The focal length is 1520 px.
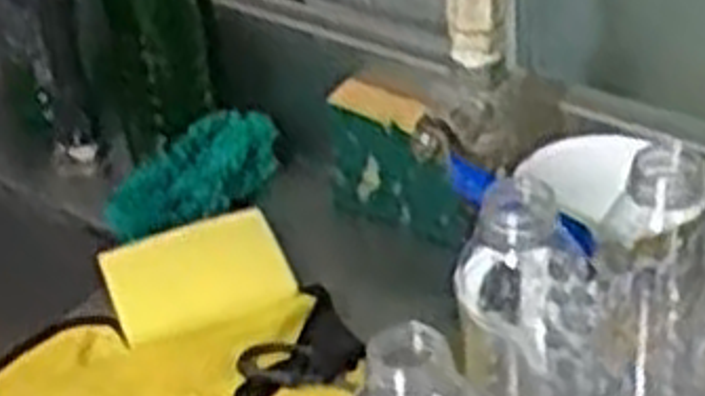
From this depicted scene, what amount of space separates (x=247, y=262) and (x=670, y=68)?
267 millimetres

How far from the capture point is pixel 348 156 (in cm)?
90.0

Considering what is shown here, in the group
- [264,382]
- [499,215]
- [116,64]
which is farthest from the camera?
[116,64]

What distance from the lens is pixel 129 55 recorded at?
93.3 centimetres

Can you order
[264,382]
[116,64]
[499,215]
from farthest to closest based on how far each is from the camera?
[116,64]
[264,382]
[499,215]

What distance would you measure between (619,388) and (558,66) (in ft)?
0.84

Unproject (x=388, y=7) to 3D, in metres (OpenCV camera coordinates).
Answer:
(0.025, -0.132, 1.060)

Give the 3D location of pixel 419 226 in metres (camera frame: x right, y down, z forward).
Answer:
(0.040, 0.017, 0.904)

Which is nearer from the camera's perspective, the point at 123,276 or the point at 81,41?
the point at 123,276

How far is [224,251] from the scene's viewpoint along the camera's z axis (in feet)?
2.79

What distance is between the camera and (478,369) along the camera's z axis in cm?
69.8

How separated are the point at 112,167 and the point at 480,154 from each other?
340mm

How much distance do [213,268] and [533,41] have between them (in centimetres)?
24.1

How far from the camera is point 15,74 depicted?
1.01 meters

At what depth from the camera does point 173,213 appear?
89.4cm

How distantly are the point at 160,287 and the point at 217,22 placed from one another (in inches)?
7.87

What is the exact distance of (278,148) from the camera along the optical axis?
0.99 metres

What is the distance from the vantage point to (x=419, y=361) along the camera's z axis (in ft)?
1.89

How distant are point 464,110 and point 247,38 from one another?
0.923ft

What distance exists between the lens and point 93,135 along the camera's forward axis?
1.00m

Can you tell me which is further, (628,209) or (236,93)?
(236,93)

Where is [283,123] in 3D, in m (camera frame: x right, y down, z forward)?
(-0.045, -0.049, 0.992)
